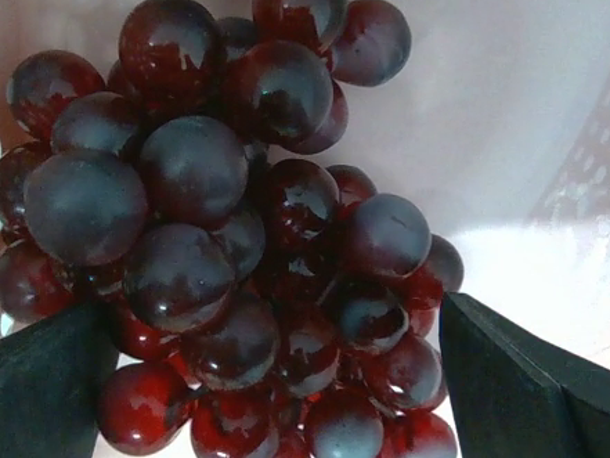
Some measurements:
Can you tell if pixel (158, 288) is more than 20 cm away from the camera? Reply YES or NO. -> NO
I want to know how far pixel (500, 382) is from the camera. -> approximately 10.1 cm
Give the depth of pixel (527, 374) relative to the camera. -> approximately 9.0 cm
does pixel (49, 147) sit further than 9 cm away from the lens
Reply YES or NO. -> YES
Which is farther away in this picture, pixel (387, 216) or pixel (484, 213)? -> pixel (484, 213)
